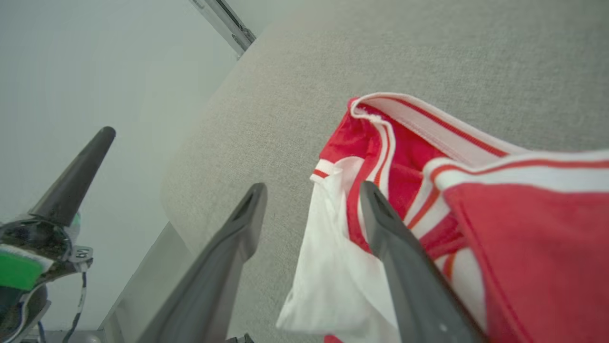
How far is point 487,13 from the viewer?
0.227 m

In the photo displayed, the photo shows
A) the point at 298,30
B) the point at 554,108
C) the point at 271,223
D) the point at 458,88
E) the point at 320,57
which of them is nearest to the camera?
the point at 554,108

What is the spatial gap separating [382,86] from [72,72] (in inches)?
31.40

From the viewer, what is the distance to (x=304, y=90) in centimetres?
32.7

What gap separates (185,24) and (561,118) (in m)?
0.984

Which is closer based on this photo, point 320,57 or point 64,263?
point 64,263

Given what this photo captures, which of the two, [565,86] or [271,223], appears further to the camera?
[271,223]

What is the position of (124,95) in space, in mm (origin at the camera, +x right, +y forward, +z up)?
(-596, 762, 245)

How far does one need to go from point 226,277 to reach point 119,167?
0.853 m

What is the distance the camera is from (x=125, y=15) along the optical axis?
27.44 inches

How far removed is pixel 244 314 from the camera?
219mm

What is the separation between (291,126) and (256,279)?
0.181m

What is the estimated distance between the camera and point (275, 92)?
0.374 metres

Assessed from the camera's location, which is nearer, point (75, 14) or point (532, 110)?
point (532, 110)

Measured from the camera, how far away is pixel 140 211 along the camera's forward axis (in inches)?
30.94

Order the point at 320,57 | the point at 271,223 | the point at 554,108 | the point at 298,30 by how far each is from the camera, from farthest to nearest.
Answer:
the point at 298,30
the point at 320,57
the point at 271,223
the point at 554,108

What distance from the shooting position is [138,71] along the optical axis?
2.521 ft

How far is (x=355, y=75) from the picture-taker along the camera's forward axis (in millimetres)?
284

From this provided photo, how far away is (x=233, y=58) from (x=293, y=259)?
3.017 feet

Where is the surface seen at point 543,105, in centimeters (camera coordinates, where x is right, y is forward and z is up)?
(16.5, 15.5, 4.4)

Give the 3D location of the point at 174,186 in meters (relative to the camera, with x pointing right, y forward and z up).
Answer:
(-0.232, 0.418, -0.032)

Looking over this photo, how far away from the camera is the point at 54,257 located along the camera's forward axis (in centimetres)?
17.0

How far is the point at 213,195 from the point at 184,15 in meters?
0.768
